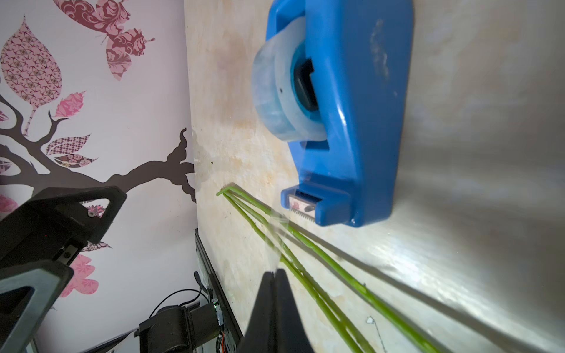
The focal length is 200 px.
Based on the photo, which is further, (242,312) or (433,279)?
(242,312)

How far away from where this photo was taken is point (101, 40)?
49.9 cm

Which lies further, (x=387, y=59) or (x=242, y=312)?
(x=242, y=312)

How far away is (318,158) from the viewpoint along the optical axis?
0.357 ft

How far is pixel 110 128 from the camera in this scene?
54.2 centimetres

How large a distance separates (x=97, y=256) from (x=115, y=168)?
0.25 metres

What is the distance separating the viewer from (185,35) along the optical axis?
0.54 meters

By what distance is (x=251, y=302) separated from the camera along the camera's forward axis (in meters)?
0.30

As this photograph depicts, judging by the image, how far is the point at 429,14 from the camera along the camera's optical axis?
8.6 cm

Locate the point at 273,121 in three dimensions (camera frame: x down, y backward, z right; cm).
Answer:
(-2.2, -9.5, -0.1)

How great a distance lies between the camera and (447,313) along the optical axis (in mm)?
91

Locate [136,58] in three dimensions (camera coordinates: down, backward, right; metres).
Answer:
(-0.286, -0.543, -0.383)

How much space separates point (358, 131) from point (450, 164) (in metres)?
0.04

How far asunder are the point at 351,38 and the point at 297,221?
14.0 cm

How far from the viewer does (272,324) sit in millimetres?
64

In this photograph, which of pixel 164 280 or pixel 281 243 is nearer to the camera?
pixel 281 243

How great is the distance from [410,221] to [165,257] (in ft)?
2.57
